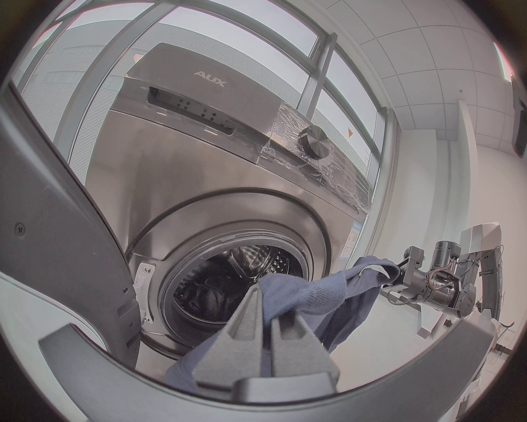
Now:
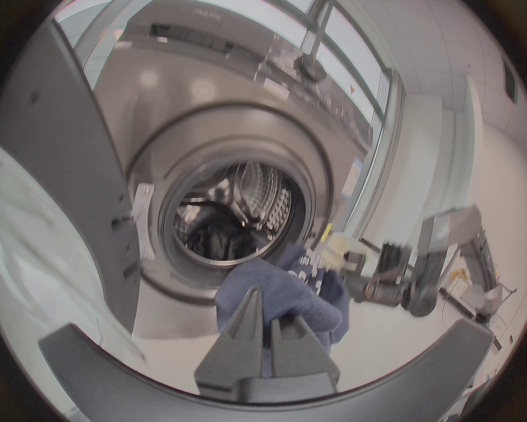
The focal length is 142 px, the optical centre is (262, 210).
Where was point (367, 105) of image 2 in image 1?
[364, 148]
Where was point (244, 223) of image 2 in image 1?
[242, 275]
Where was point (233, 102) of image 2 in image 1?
[237, 189]
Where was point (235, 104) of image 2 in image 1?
[239, 191]
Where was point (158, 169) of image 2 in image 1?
[159, 250]
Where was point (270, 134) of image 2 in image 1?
[272, 216]
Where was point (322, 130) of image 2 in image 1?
[323, 205]
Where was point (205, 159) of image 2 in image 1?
[207, 244]
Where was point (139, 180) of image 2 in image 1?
[140, 259]
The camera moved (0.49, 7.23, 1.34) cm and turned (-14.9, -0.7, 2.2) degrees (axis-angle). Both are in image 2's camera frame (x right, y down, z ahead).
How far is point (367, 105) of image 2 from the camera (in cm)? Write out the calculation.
In image 1: (364, 148)
Lens distortion: too large to triangulate
Depth by eye ≈ 132.1 cm
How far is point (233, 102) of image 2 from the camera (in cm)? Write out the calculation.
In image 1: (237, 189)
Lens distortion: too large to triangulate
Depth by eye ≈ 16.4 cm
